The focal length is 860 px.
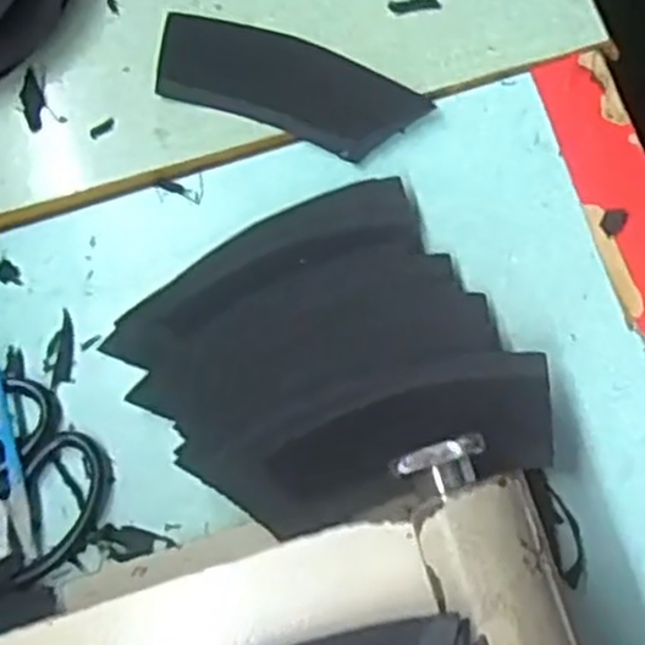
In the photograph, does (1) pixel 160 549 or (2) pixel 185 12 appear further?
(2) pixel 185 12

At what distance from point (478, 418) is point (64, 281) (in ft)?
0.786

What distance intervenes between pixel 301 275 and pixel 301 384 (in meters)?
0.059

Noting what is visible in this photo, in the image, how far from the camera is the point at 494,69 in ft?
1.590

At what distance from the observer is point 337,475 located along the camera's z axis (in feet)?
1.400

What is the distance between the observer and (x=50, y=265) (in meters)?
0.491

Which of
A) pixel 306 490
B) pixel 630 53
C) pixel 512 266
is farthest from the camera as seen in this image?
pixel 630 53

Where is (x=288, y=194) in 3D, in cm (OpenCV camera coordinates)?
(-1.9, -7.2, 48.1)

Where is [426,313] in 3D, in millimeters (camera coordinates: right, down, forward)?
(54, -5, 444)

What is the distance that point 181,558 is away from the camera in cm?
43.7

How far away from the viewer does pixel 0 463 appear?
1.532ft

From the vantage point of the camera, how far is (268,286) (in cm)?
46.1

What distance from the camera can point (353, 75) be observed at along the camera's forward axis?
0.486 m

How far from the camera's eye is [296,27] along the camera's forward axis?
494mm

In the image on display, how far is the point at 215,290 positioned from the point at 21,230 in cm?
12.1

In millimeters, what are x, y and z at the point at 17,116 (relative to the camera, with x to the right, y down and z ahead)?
(-176, -119, 495)

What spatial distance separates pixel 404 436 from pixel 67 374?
186 mm

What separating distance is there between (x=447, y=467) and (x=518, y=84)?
9.15 inches

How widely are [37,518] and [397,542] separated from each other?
234mm

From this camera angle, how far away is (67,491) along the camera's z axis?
0.466 m

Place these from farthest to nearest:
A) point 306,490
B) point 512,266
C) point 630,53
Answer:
point 630,53 > point 512,266 > point 306,490

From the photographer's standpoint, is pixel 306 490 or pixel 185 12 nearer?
pixel 306 490

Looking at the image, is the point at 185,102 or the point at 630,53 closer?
the point at 185,102
